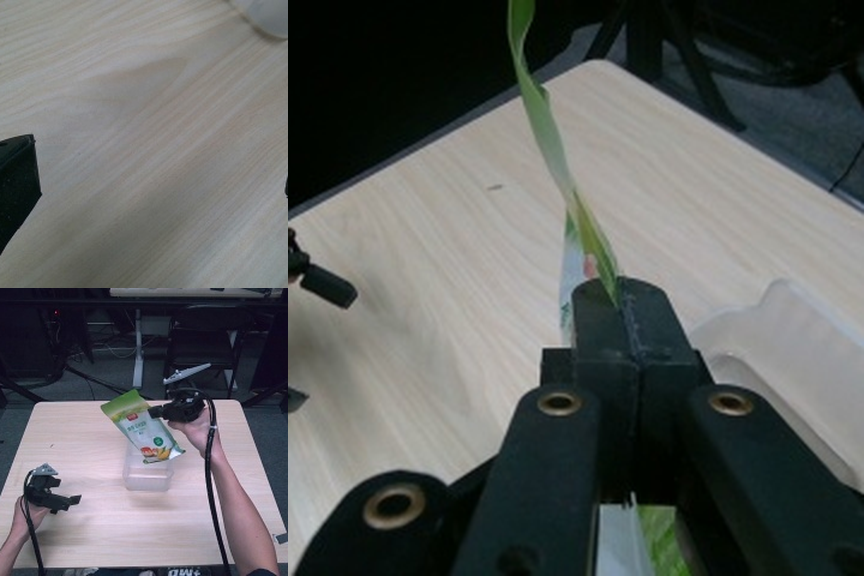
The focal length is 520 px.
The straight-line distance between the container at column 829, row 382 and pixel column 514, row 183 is 32cm.
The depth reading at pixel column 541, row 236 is 46cm.
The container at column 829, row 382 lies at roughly 31cm from the camera.
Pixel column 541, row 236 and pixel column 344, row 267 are 18cm apart.
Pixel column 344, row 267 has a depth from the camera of 47cm.
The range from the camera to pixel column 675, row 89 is 154cm.
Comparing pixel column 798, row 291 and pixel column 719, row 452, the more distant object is pixel column 798, row 291.
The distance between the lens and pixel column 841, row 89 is 144cm.
